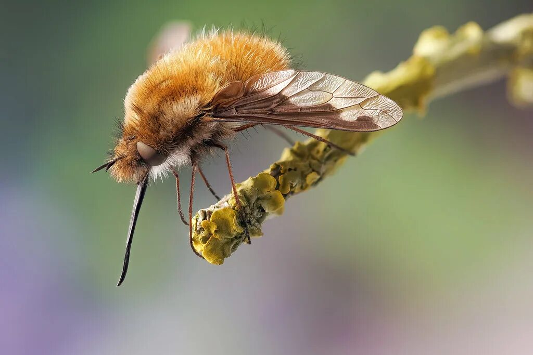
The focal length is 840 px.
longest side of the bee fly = 1.8 centimeters
